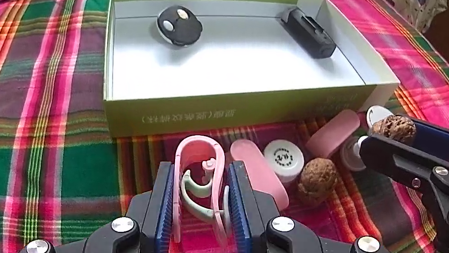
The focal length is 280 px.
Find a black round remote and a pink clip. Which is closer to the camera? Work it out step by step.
Black round remote: pixel (179, 25), depth ≈ 24.2 cm
Pink clip: pixel (196, 148), depth ≈ 12.4 cm
Compare the depths: 12.4 < 24.2
Closer: pink clip
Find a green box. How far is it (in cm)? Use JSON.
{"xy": [247, 110], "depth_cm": 18.2}
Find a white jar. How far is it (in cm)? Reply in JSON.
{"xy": [283, 158], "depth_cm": 16.4}
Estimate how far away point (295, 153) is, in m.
0.167
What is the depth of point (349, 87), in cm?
18.9
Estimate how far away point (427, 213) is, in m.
0.159
